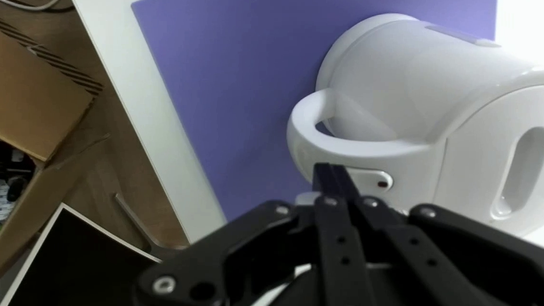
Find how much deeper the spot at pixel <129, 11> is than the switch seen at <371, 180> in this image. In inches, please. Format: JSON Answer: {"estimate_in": 3.8}
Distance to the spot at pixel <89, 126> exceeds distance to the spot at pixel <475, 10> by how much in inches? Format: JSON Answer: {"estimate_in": 27.7}
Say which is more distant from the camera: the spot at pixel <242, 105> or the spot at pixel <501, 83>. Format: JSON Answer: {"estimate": "spot at pixel <242, 105>"}
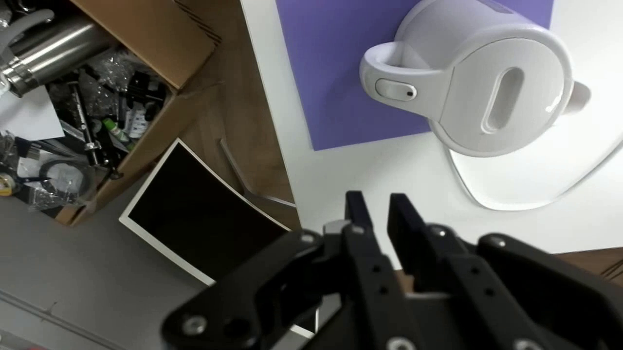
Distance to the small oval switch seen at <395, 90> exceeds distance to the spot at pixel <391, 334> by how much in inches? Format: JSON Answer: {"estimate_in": 9.8}
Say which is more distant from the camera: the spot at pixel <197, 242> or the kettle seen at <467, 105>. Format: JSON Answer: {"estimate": "spot at pixel <197, 242>"}
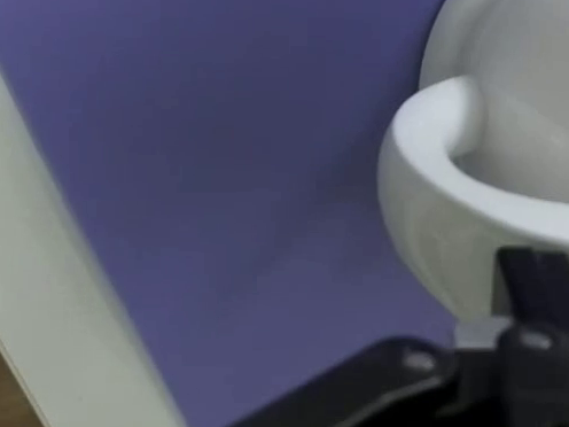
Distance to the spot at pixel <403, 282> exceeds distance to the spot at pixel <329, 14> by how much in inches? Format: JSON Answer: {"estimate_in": 2.3}
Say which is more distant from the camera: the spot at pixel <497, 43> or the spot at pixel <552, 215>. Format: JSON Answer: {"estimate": "spot at pixel <497, 43>"}
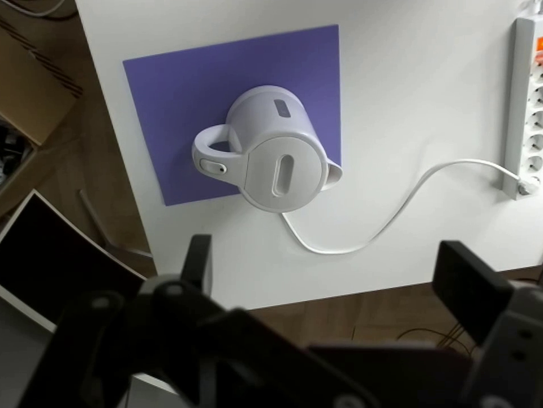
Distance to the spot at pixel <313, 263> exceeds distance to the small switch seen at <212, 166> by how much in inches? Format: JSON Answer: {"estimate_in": 13.3}
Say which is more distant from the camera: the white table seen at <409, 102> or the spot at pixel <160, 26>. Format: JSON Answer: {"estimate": "white table seen at <409, 102>"}
